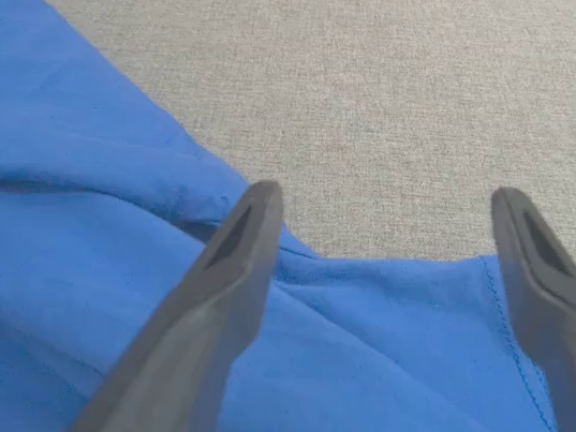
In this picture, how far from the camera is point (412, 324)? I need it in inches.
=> Point (412, 324) sits about 6.3in away.
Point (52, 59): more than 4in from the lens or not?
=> Yep
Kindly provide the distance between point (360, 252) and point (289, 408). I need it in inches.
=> ~2.7in
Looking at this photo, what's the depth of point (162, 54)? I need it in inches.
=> It's about 10.2in away.
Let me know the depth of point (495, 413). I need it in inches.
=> About 5.8in from the camera.
